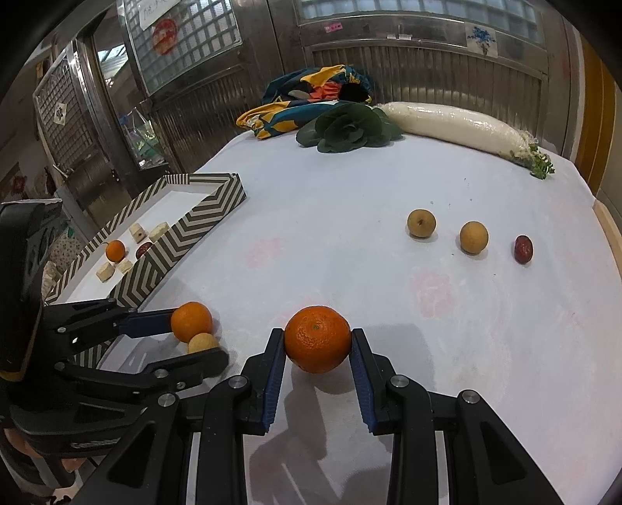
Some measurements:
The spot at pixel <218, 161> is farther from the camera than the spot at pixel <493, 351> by 12 inches.
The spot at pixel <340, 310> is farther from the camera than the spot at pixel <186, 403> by 4 inches.
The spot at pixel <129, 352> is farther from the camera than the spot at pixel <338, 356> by 2 inches.
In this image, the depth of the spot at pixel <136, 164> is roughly 55 inches.
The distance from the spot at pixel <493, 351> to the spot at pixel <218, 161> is 21 inches.
